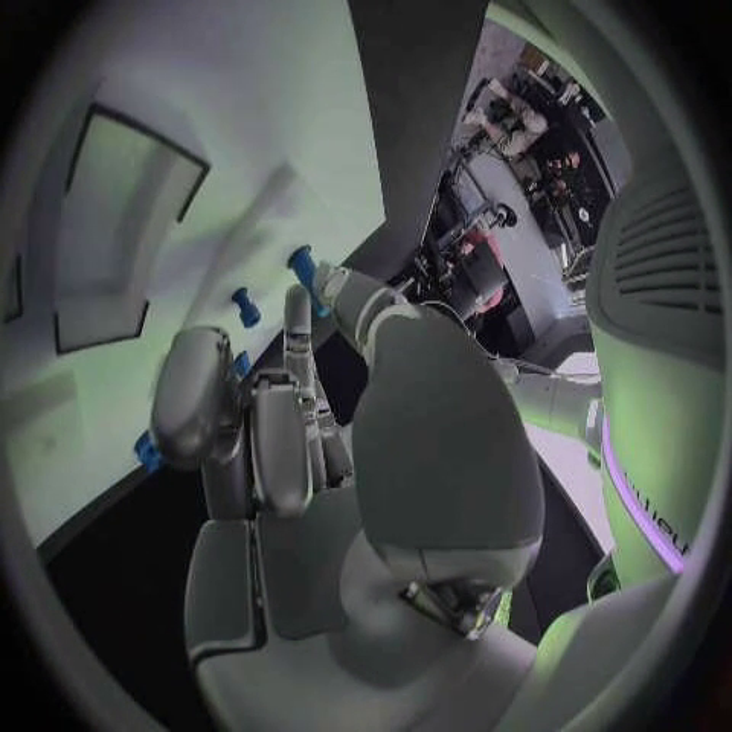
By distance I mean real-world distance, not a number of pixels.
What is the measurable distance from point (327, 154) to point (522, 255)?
298.5 centimetres

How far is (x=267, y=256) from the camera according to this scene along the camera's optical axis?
0.123 meters

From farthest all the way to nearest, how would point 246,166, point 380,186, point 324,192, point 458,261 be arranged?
point 458,261 → point 380,186 → point 324,192 → point 246,166

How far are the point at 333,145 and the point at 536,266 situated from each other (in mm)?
3072

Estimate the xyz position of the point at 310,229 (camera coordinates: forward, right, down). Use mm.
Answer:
(138, -38, -80)

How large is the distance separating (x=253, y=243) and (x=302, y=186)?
3.9 centimetres

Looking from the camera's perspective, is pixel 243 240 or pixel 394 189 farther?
pixel 394 189

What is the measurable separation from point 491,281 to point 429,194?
1195mm

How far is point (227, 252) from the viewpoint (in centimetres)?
9.1

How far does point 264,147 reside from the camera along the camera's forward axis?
2.49 inches

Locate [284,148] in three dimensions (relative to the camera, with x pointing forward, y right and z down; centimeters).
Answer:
(7.1, -3.5, -7.9)

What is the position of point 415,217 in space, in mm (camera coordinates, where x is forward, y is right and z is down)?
(305, 91, -198)

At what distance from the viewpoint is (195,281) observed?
0.287 ft

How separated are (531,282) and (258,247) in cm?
313.8

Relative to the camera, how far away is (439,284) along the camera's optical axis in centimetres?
55.3

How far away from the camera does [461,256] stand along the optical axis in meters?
1.220

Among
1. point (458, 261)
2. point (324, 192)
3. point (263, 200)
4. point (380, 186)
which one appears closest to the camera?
point (263, 200)

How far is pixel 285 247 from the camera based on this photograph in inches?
5.18

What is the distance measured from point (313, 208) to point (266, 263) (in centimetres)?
4.4

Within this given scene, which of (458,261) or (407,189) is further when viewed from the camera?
(458,261)

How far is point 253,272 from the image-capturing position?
0.122 meters

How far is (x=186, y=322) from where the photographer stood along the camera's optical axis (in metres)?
0.104

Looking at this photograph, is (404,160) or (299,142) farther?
(404,160)
